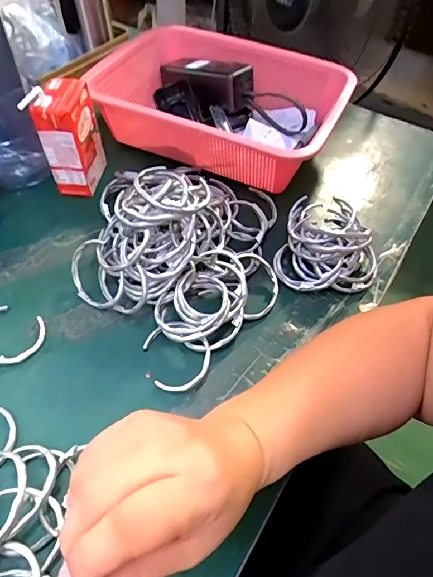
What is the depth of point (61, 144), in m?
0.432
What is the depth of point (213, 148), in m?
0.490
